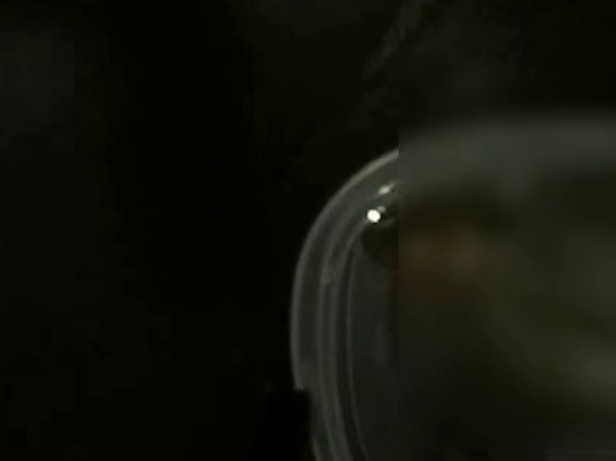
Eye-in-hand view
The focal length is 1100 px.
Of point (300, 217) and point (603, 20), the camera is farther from point (300, 217).
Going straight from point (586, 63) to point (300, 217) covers 4.5 in.
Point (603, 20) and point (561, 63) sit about 0.7 in from each other.
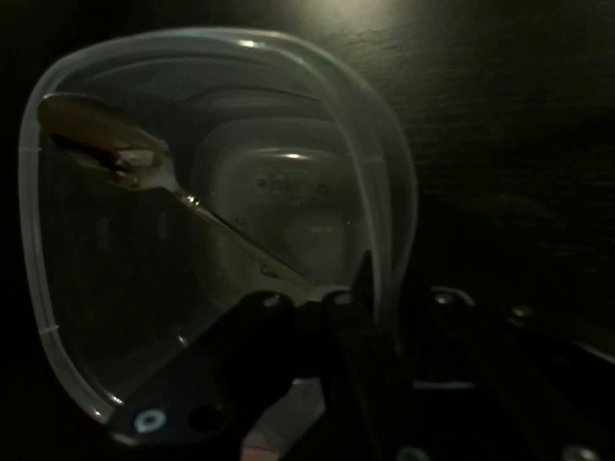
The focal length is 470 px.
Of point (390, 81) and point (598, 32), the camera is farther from point (390, 81).
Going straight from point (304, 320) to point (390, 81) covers 6.7 in.
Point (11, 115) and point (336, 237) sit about 14.2 in from each other.
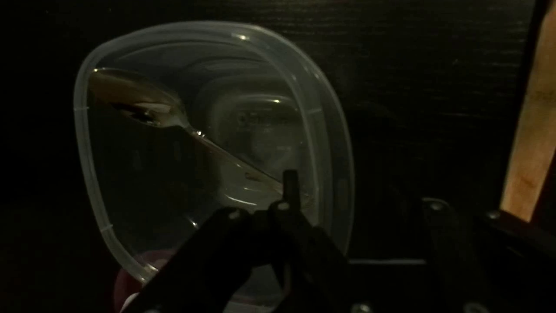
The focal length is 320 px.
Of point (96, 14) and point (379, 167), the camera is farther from point (96, 14).
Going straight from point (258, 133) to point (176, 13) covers 4.5 in.
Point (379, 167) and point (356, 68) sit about 2.6 in from each other.
